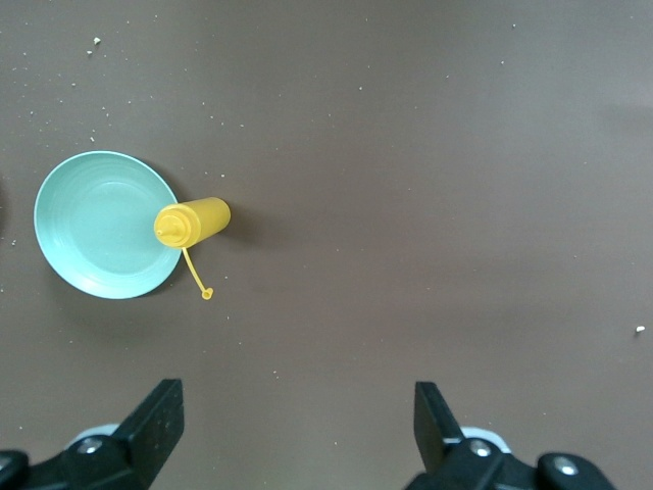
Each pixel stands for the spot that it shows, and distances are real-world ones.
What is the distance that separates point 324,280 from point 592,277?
384mm

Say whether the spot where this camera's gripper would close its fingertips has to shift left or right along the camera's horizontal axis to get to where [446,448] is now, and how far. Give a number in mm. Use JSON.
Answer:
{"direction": "right", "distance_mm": 44}

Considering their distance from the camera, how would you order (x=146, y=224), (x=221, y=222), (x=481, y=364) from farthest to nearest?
(x=481, y=364) > (x=146, y=224) > (x=221, y=222)

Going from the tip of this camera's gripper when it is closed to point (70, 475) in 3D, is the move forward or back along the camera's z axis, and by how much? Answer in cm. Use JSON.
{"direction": "back", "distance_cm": 6.9}

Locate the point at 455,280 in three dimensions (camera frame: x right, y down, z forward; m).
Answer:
(0.180, 0.048, 0.563)

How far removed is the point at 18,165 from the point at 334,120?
43.1 cm

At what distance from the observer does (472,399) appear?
599mm

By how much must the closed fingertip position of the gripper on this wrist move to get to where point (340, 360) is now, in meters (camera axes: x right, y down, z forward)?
(0.027, 0.109, 0.422)

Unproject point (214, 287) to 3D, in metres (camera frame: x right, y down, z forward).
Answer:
(-0.163, 0.058, 0.563)

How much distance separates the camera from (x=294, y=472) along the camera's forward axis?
24.50 inches

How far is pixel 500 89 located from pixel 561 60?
0.085m

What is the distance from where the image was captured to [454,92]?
514 mm

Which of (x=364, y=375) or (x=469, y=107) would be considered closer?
(x=469, y=107)

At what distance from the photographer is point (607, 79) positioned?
20.14 inches

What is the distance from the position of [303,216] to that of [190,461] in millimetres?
430

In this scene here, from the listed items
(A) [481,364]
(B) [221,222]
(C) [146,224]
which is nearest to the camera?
(B) [221,222]

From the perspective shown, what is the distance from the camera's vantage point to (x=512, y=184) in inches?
21.13

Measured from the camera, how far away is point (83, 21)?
49.5 cm

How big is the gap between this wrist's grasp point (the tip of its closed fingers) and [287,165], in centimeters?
40.5

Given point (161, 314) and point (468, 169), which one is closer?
point (468, 169)

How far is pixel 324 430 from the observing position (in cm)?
60.8

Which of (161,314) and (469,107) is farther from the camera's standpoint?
(161,314)

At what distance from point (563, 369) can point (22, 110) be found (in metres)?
0.843

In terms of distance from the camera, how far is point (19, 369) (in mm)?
588

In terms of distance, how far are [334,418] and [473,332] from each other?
0.248 m

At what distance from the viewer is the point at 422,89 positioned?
512 mm

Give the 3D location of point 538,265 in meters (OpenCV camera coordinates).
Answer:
(0.298, 0.027, 0.559)
